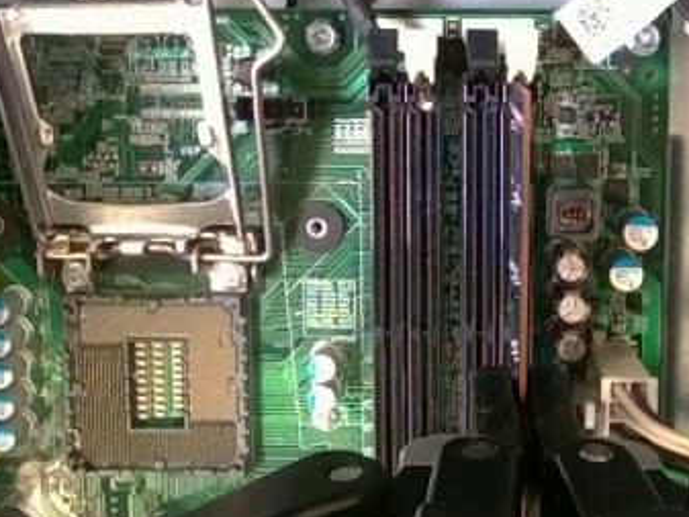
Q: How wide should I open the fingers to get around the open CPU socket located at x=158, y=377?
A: 41 mm
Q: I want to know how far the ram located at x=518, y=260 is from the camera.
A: 169 mm
